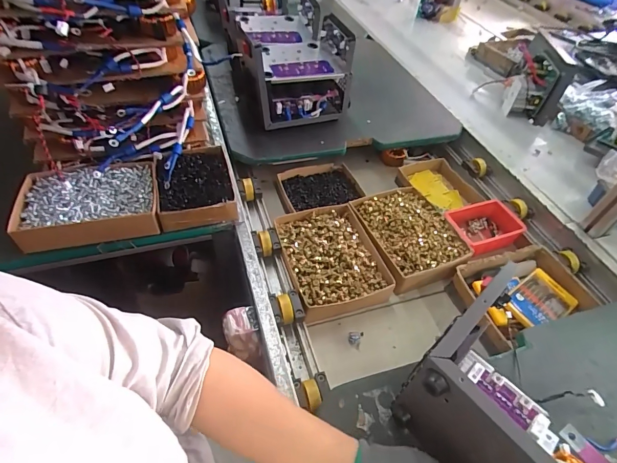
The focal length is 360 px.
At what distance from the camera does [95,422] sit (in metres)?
0.263

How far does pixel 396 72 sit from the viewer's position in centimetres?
114.6

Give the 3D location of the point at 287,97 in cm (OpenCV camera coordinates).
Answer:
(-4.7, -29.8, 81.0)

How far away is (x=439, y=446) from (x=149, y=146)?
65.1cm

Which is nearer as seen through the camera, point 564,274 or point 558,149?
point 564,274

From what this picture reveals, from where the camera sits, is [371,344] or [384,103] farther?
[384,103]

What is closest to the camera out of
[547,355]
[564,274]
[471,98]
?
[547,355]

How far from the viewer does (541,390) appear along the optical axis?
18.67 inches

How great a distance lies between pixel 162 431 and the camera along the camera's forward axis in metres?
0.315

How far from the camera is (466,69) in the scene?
1300mm

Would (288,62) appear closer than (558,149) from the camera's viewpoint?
Yes

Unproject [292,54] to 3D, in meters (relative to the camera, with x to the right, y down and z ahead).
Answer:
(-0.035, -0.402, 0.827)

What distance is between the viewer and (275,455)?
354mm

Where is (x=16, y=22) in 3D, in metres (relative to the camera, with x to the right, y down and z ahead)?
(-0.413, -0.294, 0.513)

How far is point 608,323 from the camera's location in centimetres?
54.5

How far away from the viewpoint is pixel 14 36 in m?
0.525

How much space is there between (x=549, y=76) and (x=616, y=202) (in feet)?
1.533

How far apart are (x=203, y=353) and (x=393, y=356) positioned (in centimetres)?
34.3

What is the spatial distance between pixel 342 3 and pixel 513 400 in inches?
63.63

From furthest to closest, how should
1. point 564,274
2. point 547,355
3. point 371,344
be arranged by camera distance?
point 564,274, point 371,344, point 547,355

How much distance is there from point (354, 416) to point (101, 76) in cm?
63.2

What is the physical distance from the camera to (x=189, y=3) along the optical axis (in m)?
0.664

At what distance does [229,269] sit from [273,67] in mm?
564
